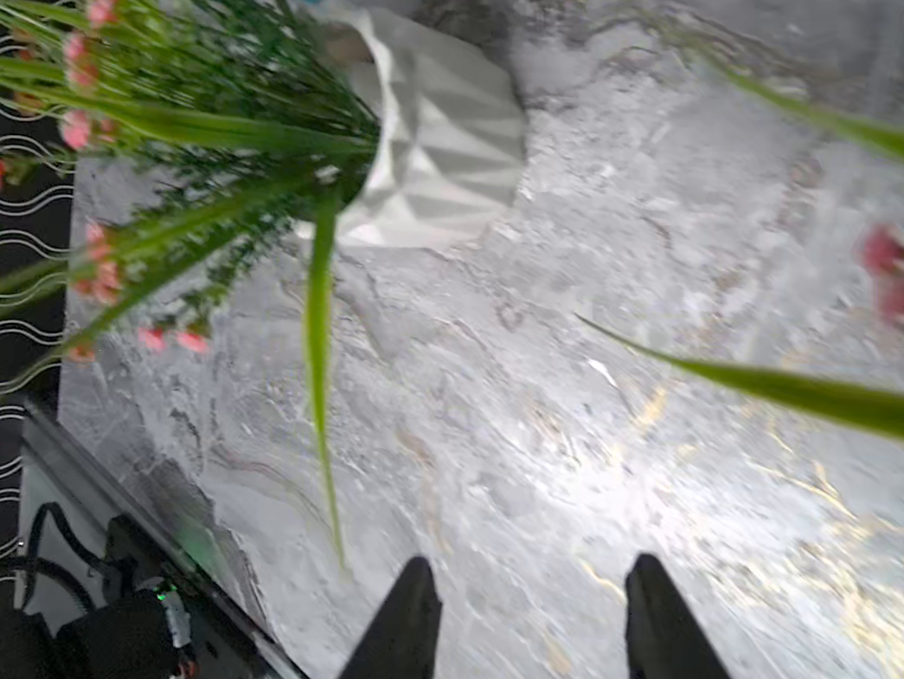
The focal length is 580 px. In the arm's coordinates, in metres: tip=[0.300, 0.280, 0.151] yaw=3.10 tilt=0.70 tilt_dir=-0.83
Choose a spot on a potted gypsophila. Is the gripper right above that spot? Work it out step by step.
Potted gypsophila: at (189, 79)
Going straight down, the gripper lands at: (737, 416)
Offset right in the image ≈ -0.134 m
Offset up in the image ≈ 0.104 m
Image right, in the arm's axes = (cos(yaw), sin(yaw)) = (cos(3.10), sin(3.10)) = (-0.999, 0.042)
Image up, in the arm's axes = (-sin(yaw), cos(yaw)) = (-0.042, -0.999)
Move = offset right × image right + offset up × image up = -0.134 × (-0.999, 0.042) + 0.104 × (-0.042, -0.999) = (0.129, -0.110) m
Goal = tip + move = (0.300, 0.280) + (0.129, -0.110) = (0.429, 0.170) m
Length of the move = √(0.129² + (-0.110)²) = 0.170 m
Lined up (within 0.02 m)? 0.170 ≥ 0.02, so no
